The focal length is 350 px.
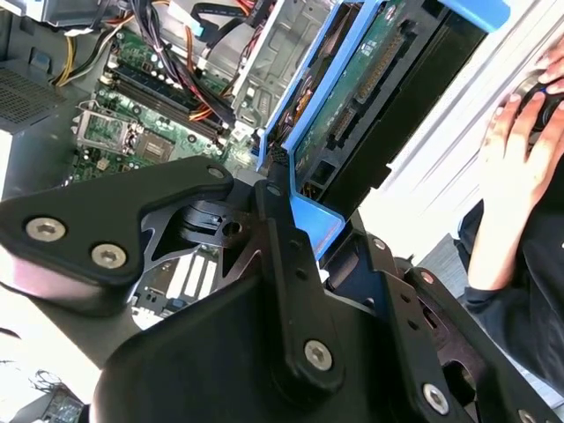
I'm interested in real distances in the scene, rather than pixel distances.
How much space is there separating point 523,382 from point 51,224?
4.46 inches

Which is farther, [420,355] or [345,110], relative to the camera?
[345,110]

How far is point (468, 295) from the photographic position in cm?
72.3

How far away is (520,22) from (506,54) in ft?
0.112

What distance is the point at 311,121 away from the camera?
14.3cm

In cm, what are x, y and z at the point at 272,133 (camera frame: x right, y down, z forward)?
(-0.4, -4.2, 19.1)

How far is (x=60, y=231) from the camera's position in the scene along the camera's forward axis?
0.065 metres

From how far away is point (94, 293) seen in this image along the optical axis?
62 mm

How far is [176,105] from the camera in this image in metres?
0.425

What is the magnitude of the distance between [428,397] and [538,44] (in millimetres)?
502

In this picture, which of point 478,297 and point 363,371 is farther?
point 478,297

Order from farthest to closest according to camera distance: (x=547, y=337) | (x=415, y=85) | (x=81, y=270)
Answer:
(x=547, y=337) > (x=415, y=85) > (x=81, y=270)

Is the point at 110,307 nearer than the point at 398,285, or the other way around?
the point at 110,307

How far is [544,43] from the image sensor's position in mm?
411

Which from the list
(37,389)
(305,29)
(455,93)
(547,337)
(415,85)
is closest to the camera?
(415,85)

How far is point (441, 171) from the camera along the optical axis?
1.628 feet

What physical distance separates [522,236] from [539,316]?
5.92 inches

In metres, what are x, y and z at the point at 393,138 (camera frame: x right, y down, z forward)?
(0.038, -0.024, 0.117)

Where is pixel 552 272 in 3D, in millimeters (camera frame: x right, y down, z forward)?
(424, 98, 540)

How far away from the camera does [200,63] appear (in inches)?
14.36

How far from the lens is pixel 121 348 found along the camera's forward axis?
0.056m

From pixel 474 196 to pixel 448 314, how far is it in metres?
0.483

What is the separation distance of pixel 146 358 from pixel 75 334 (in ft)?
0.055
